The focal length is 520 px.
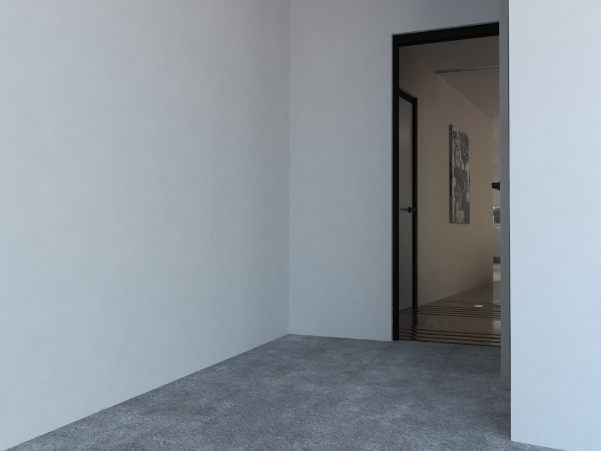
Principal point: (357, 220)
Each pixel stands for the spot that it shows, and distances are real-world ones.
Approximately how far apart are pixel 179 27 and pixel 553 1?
1.77 metres

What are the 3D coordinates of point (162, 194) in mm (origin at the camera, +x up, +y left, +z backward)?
(123, 927, -2463)

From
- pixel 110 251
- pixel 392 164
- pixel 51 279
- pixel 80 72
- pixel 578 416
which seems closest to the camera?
pixel 578 416

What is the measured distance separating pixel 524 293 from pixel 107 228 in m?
1.67

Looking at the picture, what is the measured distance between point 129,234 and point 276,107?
161 centimetres

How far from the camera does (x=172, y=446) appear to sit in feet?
5.77

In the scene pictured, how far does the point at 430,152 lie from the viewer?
217 inches

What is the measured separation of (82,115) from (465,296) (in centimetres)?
476

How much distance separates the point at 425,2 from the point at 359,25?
1.57 feet

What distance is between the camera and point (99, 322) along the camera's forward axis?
2.10 metres

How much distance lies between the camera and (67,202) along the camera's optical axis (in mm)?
1955

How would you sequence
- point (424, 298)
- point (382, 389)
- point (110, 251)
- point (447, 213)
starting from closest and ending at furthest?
point (110, 251) → point (382, 389) → point (424, 298) → point (447, 213)

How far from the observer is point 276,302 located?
356 centimetres

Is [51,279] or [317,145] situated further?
[317,145]

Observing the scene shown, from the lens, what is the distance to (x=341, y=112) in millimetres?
3643

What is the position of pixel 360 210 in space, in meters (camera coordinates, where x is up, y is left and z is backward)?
(0.07, -0.02, -3.58)

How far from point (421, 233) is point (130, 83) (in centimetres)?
348

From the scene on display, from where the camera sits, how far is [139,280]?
2313 mm

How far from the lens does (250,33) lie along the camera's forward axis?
10.6 feet

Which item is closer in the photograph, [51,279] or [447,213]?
[51,279]

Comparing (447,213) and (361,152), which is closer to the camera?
(361,152)

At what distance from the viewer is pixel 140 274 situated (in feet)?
7.61

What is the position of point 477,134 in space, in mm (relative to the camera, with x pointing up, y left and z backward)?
(1203, -1680, -7214)
